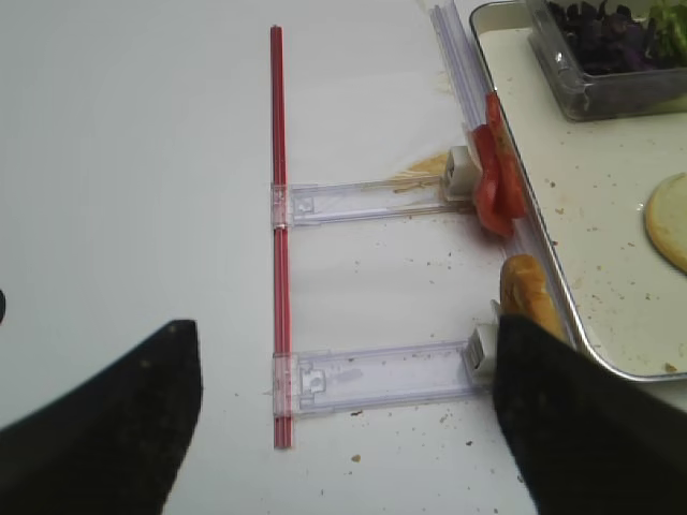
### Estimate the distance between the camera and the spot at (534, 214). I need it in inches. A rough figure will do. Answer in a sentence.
The camera is 14 inches from the spot at (534, 214).

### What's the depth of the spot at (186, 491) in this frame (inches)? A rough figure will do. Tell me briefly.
Roughly 11 inches.

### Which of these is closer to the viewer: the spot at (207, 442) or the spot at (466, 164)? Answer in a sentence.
The spot at (207, 442) is closest.

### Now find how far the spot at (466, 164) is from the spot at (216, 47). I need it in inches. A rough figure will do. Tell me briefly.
roughly 11 inches

